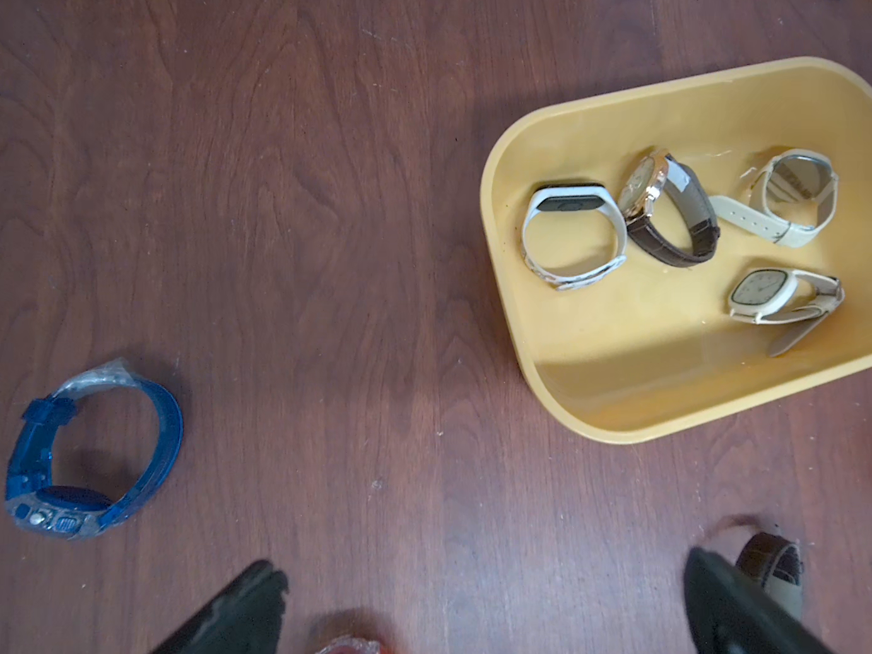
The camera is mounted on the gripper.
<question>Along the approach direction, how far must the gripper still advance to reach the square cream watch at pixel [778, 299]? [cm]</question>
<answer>Close to 17.0 cm.</answer>
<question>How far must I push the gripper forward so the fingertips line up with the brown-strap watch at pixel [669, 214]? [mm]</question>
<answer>226 mm in the pointing direction.</answer>
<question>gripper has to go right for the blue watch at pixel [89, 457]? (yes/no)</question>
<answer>No.</answer>
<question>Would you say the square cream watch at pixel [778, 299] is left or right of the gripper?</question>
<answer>Right, that's it.</answer>
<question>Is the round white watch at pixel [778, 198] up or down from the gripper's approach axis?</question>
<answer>It's up in the gripper's frame.</answer>
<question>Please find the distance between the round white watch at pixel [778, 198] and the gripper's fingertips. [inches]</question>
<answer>The gap is 12.2 in.</answer>
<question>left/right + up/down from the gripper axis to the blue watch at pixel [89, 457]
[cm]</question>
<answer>The gripper should go 21.8 cm left and 7.6 cm down.</answer>
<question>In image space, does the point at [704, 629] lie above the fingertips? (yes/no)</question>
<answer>No.</answer>
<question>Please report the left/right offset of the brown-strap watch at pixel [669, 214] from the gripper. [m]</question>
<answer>Close to 0.121 m right.</answer>
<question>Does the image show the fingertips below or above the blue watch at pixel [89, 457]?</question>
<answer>The fingertips appear below the blue watch at pixel [89, 457] in the image.</answer>
